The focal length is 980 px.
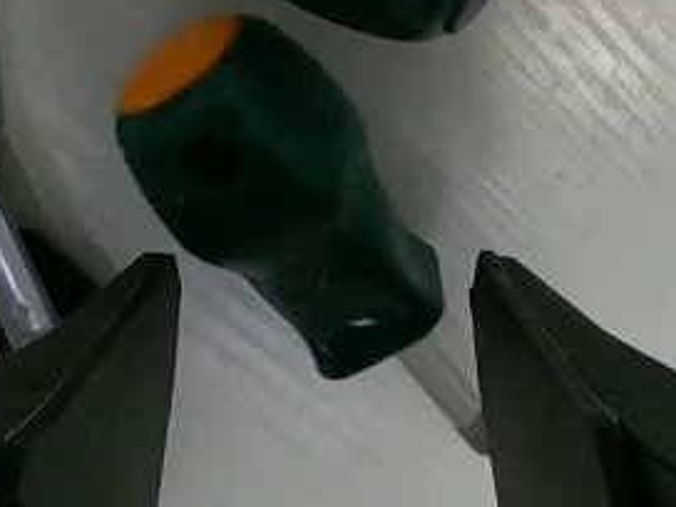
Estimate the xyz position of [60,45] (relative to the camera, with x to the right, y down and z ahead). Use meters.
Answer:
(-0.045, -0.034, 0.157)

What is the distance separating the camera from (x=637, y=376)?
0.321 feet

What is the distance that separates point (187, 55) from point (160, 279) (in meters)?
0.031

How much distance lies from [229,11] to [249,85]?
3.0cm

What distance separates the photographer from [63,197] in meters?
0.169

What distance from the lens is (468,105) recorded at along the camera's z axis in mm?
162

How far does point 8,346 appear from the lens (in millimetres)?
168

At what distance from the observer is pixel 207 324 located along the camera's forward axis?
180 mm

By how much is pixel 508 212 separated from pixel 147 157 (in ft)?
0.219

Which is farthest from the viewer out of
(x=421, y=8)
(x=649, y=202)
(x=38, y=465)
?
(x=649, y=202)

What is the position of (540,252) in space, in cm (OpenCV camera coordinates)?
(3.6, -0.1, 17.3)

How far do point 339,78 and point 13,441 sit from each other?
92mm

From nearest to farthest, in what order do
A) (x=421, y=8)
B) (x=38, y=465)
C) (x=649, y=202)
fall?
(x=38, y=465)
(x=421, y=8)
(x=649, y=202)

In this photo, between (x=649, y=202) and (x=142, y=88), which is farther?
(x=649, y=202)

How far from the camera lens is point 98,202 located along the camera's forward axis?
0.556 feet

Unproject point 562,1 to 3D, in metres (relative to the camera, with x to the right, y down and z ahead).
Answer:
(0.036, -0.041, 0.154)

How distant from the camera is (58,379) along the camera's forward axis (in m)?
0.098

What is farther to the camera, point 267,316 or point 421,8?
point 267,316

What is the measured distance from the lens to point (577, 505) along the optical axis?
0.297 feet

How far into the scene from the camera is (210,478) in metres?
0.195

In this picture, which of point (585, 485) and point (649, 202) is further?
point (649, 202)

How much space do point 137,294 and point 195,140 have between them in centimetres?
2.2
